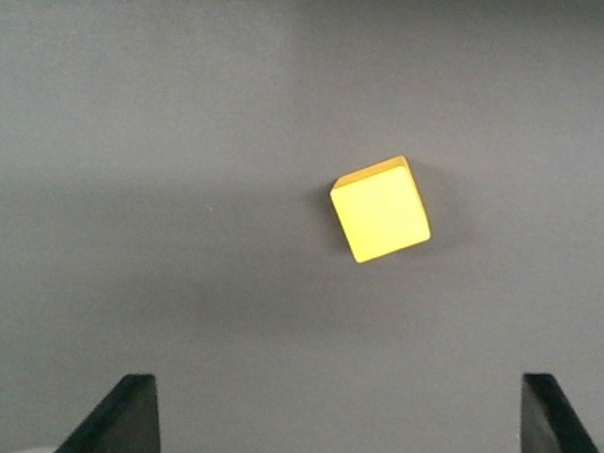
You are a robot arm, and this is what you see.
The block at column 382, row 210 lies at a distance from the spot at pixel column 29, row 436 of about three hundred forty millimetres.
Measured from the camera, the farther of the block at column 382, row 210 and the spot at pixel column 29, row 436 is the spot at pixel column 29, row 436.
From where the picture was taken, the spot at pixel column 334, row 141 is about four hundred thirty millimetres away.
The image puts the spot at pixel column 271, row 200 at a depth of four hundred forty-six millimetres.
